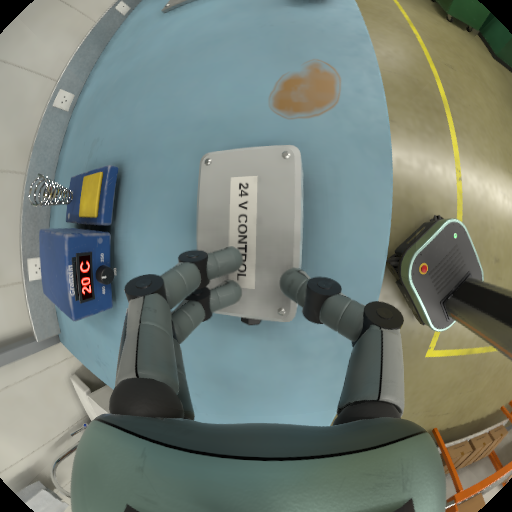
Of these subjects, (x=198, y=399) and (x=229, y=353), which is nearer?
(x=229, y=353)

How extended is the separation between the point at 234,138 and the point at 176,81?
0.523ft

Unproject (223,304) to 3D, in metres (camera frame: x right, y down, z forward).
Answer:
(-0.019, 0.029, 0.118)

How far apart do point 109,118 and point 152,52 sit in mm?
158

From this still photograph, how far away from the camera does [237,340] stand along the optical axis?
0.213 metres

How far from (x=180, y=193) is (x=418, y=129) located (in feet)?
4.467

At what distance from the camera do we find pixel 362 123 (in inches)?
6.18

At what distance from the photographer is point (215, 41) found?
183 mm

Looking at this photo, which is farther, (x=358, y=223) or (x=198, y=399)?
(x=198, y=399)

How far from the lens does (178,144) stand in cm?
21.0

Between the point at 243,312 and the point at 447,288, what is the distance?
39.04 inches

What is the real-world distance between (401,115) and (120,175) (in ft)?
4.557

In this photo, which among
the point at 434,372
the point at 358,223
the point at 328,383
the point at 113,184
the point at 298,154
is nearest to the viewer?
the point at 298,154

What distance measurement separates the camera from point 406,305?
89.8 centimetres

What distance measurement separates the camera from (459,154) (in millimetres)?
696

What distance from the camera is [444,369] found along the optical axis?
0.823m

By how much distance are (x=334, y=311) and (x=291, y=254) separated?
0.186 ft

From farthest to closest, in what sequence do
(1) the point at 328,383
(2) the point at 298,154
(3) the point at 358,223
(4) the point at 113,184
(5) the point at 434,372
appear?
(5) the point at 434,372
(4) the point at 113,184
(1) the point at 328,383
(3) the point at 358,223
(2) the point at 298,154

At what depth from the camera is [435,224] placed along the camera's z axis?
67.2cm

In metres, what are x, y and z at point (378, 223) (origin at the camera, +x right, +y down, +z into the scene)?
(0.114, -0.030, 0.166)

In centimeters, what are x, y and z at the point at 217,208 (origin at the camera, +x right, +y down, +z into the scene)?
(-2.8, -3.5, 14.6)

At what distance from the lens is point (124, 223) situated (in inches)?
9.56

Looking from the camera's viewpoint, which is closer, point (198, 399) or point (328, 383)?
point (328, 383)
